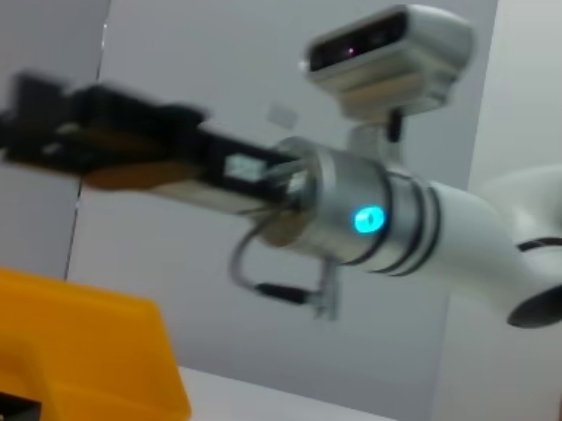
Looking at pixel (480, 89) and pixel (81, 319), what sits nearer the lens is pixel (81, 319).
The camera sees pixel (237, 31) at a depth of 92.8 cm.
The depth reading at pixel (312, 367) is 95.5 cm.
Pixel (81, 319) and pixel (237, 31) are 46.0 cm apart.
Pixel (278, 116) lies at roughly 93.5 cm from the camera.
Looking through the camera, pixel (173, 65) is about 93.2 cm away.
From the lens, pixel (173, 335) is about 95.4 cm away.
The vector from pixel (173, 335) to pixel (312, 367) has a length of 15.2 cm.
